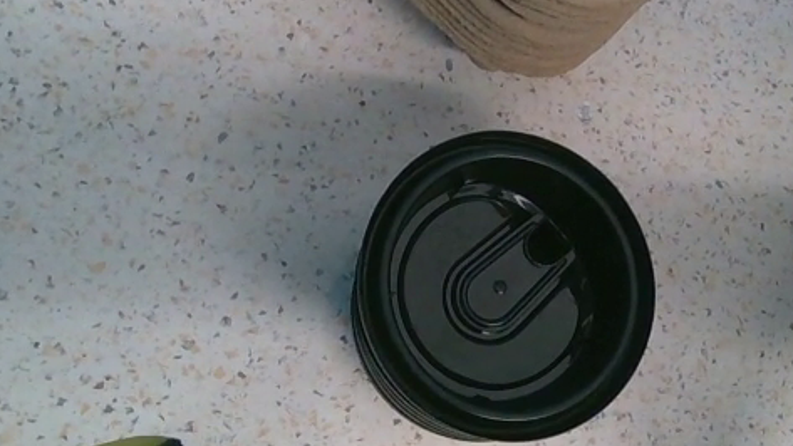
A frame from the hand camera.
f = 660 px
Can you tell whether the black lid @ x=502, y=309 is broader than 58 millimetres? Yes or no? yes
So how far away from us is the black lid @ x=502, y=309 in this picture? 8.0 inches
